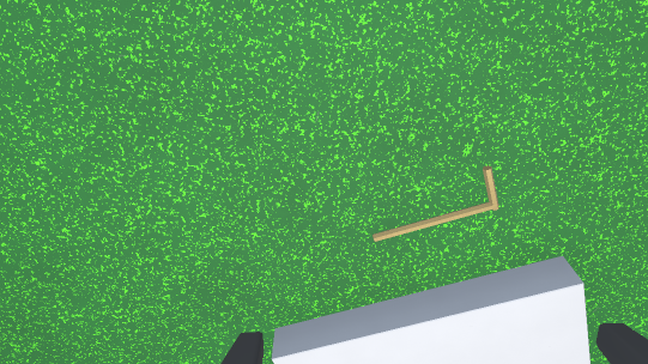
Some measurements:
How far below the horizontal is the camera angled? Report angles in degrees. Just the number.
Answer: 60
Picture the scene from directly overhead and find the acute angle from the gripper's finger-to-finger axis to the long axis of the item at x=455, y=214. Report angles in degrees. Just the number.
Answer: 18
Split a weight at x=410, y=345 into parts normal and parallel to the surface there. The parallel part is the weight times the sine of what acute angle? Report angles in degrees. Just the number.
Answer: 0
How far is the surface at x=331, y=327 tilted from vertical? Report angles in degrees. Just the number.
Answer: 0
